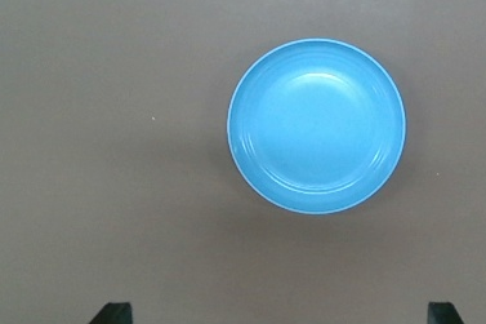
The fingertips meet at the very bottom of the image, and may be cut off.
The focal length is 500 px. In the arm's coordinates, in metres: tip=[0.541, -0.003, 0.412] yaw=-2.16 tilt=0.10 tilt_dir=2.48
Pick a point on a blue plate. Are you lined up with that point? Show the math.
Blue plate: pixel (316, 125)
Going straight down, the gripper lands at: (307, 111)
Gap right in the picture ~ 0.010 m
Gap up in the picture ~ -0.016 m
Picture right, in the arm's axes = (cos(yaw), sin(yaw)) = (cos(-2.16), sin(-2.16)) = (-0.556, -0.831)
Picture up, in the arm's axes = (-sin(yaw), cos(yaw)) = (0.831, -0.556)
Move = gap right * picture right + gap up * picture up = 0.010 * (-0.556, -0.831) + (-0.016) * (0.831, -0.556) = (-0.019, 0.001) m
Target = tip + move = (0.541, -0.003) + (-0.019, 0.001) = (0.522, -0.002) m
Distance to move = sqrt((-0.019)**2 + 0.001**2) = 0.019 m
Lined up (within 0.02 m)? 0.019 < 0.02, so yes
